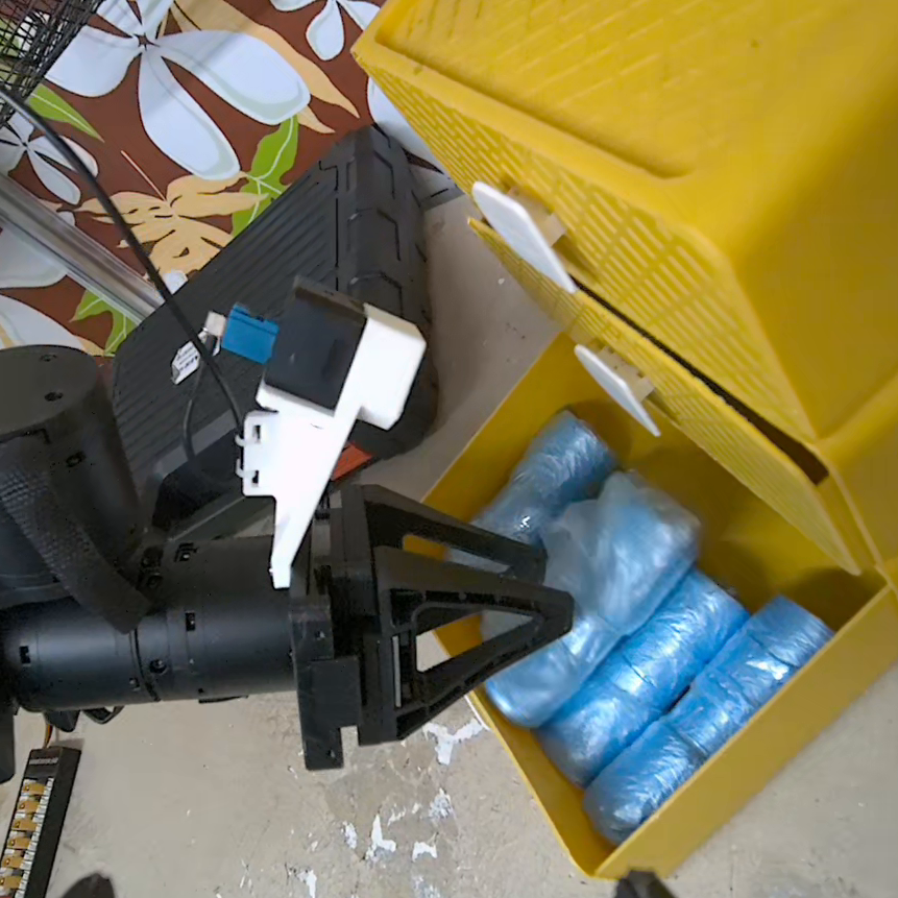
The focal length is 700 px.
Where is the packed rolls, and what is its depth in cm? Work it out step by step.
Position in the image: (661, 648)
Edges: (558, 765), (726, 591)
Size in pixels = √((726 - 558)² + (765 - 591)²) = 242 px
Physical size ≈ 9.3 cm
Depth = focal length × physical size / size in pixels = 700 × 9.3 / 242 = 26.9 cm
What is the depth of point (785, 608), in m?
0.259
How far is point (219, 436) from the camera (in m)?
0.537
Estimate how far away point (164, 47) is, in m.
0.573
